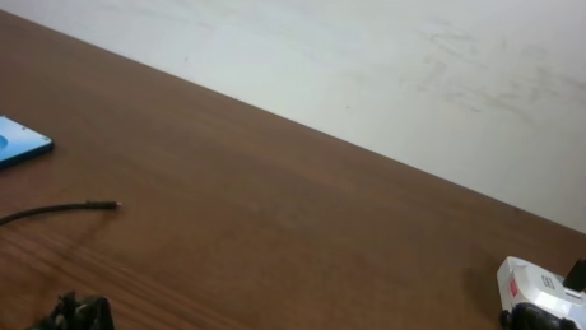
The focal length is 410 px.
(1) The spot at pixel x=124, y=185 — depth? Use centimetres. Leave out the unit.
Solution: 40.4
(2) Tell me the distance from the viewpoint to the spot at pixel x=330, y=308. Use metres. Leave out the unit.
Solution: 0.333
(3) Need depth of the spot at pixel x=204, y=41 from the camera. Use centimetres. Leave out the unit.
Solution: 64.2
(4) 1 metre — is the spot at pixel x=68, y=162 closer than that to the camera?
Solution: yep
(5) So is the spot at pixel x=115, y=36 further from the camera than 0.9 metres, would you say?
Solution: nope
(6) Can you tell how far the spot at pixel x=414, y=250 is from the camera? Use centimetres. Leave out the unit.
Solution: 43.4
